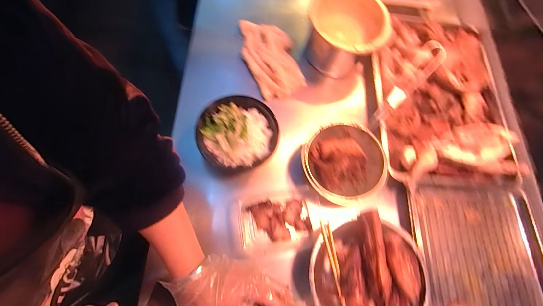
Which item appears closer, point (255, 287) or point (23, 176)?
point (23, 176)

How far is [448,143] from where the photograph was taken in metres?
0.576

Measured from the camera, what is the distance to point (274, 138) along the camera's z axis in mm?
551

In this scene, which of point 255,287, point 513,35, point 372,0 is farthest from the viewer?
point 513,35

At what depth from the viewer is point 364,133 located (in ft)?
1.901

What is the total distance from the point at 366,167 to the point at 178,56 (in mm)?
1641

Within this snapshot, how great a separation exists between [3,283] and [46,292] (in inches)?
3.86

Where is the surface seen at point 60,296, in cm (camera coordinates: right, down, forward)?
(-24.8, 16.9, 29.9)

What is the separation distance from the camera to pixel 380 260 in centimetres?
44.8

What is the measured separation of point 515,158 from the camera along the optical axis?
0.549 metres

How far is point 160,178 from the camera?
31.5cm

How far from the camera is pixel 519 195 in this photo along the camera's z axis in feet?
1.947

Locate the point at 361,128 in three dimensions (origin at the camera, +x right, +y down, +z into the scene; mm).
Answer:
(205, -55, 578)

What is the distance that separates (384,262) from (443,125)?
1.355 ft

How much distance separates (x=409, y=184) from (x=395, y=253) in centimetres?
17.4

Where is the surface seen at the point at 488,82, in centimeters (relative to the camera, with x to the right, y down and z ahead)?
(59.5, -19.4, 69.9)

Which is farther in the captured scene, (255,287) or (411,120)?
(411,120)

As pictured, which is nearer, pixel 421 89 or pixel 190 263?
pixel 190 263

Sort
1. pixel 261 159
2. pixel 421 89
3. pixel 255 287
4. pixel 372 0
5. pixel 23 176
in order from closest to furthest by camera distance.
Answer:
pixel 23 176
pixel 255 287
pixel 261 159
pixel 372 0
pixel 421 89

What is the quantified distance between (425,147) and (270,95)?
386 mm

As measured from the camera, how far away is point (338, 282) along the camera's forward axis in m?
0.473

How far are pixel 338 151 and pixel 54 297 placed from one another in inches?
19.30

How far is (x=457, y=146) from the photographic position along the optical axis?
57.0cm
